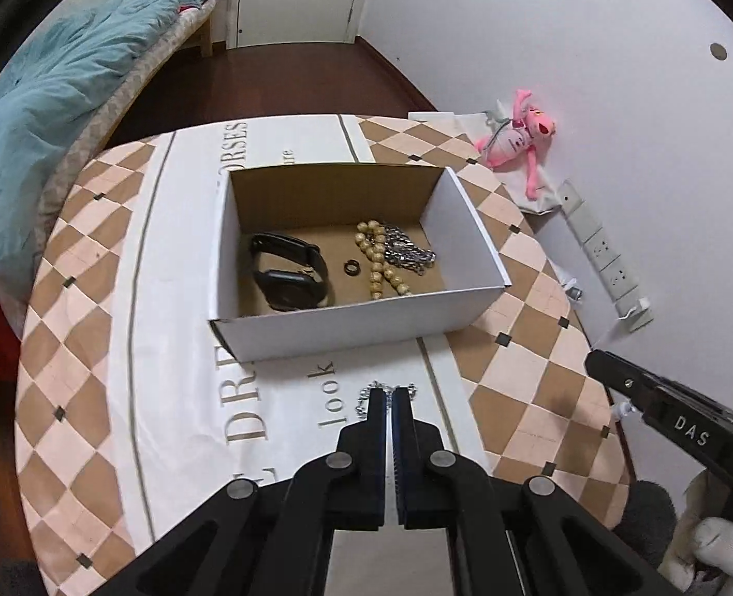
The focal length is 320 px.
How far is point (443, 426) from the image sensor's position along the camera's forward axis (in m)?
0.21

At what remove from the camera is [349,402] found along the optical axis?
20.7cm

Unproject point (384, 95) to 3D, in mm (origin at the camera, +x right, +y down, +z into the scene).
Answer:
(77, -1036, 1381)

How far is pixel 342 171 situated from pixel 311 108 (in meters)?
1.24

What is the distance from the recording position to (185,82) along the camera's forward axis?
125.2 cm

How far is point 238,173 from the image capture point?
0.20 m

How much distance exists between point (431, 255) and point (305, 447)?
18.7 centimetres

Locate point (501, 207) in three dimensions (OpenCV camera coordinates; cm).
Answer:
(15.9, -10.9, 34.3)

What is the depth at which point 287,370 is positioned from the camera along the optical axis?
21.0 centimetres

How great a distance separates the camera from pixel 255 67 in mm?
1396

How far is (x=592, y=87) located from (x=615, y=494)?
2.852 feet

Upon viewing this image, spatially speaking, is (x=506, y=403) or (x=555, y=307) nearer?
(x=506, y=403)

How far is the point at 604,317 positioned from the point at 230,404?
867mm

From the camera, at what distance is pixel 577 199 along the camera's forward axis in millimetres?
689

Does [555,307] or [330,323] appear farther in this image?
[555,307]

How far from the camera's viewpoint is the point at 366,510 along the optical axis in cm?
6.1

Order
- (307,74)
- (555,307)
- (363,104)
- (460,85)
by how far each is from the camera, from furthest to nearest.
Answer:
(307,74) → (363,104) → (460,85) → (555,307)

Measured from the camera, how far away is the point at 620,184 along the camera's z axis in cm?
54.6

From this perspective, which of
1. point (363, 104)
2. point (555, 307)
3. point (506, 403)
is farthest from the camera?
point (363, 104)

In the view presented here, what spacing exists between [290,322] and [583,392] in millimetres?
267

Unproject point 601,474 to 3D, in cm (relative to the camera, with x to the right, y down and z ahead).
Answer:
(21.6, 16.2, 20.0)

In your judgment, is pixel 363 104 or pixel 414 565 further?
pixel 363 104

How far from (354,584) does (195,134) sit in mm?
482
